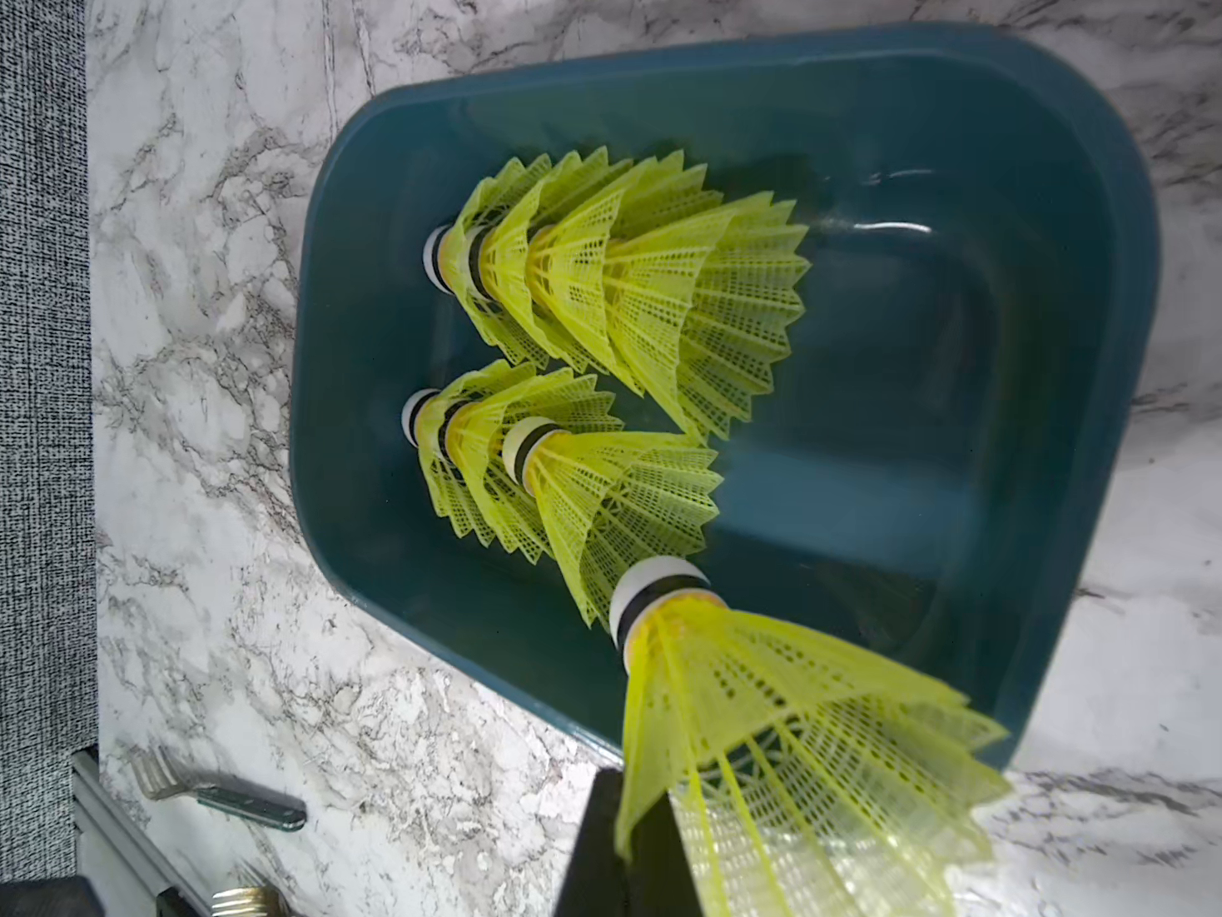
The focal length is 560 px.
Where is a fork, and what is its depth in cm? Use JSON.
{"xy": [162, 779], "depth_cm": 45.3}
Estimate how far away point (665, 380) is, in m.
0.155
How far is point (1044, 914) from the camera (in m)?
0.159
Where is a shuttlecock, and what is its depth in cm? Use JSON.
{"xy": [623, 487], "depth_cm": 17.4}
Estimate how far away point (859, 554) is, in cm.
17.5
